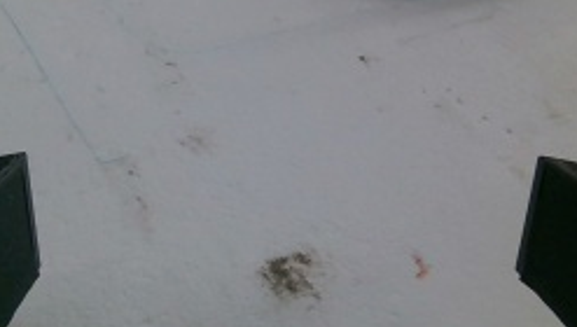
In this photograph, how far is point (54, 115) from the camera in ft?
0.71

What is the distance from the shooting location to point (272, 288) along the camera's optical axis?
7.49 inches

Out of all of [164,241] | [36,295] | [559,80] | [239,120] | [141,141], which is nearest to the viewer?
[36,295]

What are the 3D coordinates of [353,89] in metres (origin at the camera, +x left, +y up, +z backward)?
(-0.035, 0.041, -0.286)

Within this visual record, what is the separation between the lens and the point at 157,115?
0.764 feet

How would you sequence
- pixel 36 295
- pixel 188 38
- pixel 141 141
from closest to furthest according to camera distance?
pixel 36 295, pixel 141 141, pixel 188 38

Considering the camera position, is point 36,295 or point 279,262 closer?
point 36,295

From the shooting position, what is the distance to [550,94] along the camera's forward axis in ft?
1.09

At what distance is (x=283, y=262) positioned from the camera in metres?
0.20

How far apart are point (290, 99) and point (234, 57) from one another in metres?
0.04

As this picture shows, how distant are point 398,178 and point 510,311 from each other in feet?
0.23

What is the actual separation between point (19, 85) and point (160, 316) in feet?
0.43

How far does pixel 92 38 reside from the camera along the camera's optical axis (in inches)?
10.17

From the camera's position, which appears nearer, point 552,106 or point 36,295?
point 36,295

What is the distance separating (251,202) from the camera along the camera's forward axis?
214 mm

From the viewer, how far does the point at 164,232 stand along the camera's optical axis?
193 mm

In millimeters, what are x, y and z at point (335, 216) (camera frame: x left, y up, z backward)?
(-19, -22, -222)

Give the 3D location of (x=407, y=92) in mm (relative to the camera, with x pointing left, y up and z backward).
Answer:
(-66, 41, -297)

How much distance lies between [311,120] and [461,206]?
0.08 m

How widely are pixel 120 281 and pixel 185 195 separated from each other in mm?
47

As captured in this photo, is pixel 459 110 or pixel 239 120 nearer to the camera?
pixel 239 120

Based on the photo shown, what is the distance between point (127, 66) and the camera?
251 mm

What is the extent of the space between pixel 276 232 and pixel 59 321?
88mm
